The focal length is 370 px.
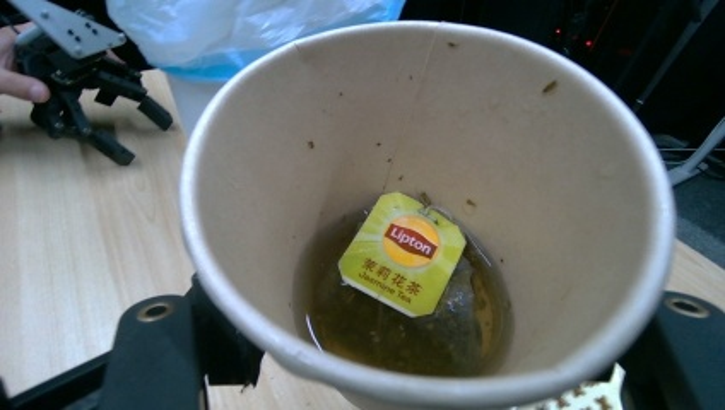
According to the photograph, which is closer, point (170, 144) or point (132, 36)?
point (132, 36)

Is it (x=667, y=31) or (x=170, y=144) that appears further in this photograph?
(x=667, y=31)

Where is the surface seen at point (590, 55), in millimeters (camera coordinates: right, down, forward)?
(1131, -738, 1822)

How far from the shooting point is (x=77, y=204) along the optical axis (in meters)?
0.362

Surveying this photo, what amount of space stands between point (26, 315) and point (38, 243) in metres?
0.073

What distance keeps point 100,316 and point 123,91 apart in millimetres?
269

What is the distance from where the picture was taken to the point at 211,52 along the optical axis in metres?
0.270

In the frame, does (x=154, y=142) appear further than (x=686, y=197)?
No

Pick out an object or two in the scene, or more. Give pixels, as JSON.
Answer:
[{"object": "yellow Lipton tag", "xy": [404, 253]}, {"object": "cup", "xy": [529, 146]}]

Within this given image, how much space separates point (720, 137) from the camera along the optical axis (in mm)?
1502

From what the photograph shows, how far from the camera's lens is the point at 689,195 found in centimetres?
157.4

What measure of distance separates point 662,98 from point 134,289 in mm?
2285

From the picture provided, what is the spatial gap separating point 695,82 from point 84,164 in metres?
2.278

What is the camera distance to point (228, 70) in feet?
0.900

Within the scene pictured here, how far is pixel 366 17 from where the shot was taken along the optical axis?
0.252 metres

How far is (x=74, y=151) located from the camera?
41.5cm

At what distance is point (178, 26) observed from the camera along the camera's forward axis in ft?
0.854

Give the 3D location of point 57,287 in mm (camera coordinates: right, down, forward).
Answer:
(-246, 67, 298)
